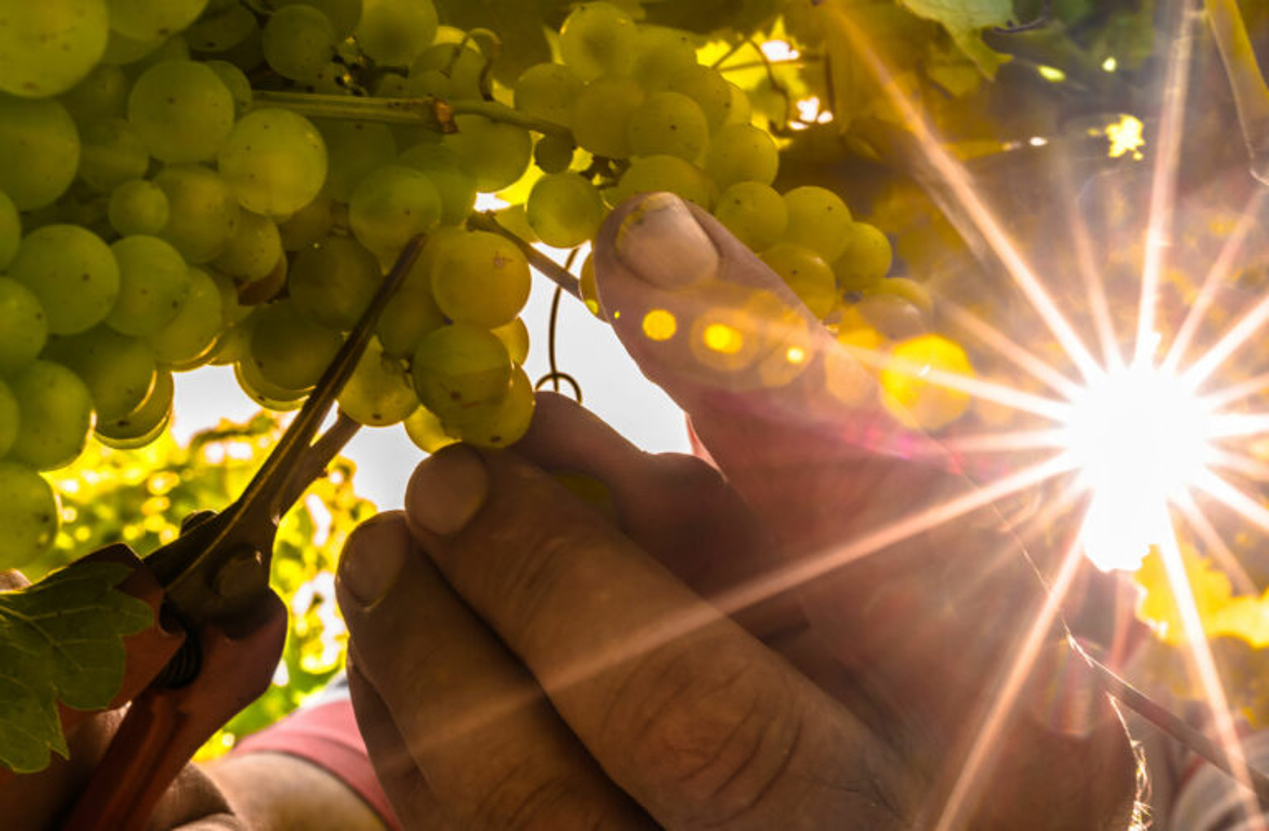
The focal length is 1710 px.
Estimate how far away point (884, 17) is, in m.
0.321
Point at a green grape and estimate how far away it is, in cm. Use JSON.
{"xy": [108, 367], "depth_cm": 23.5}
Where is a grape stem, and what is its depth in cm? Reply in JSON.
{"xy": [403, 109], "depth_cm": 25.2}
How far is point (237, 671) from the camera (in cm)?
27.5
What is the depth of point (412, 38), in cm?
26.9
